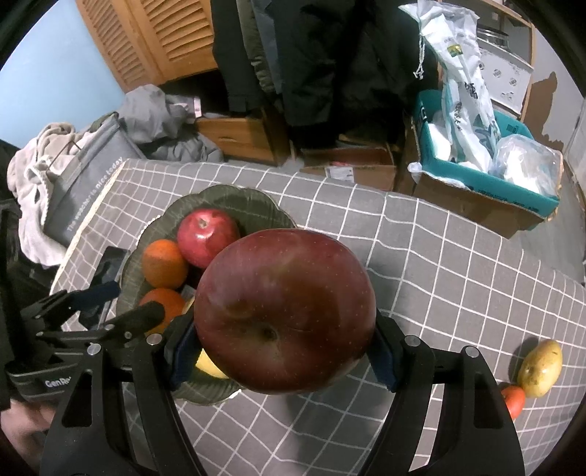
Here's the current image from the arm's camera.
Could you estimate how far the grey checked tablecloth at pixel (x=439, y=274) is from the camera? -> 18.9 cm
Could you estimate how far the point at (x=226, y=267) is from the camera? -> 8.2 cm
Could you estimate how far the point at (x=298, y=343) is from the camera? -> 7.3 cm
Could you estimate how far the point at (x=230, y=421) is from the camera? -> 16.7 cm
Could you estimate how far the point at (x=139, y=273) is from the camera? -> 25.3 cm
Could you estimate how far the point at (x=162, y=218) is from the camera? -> 27.9 cm
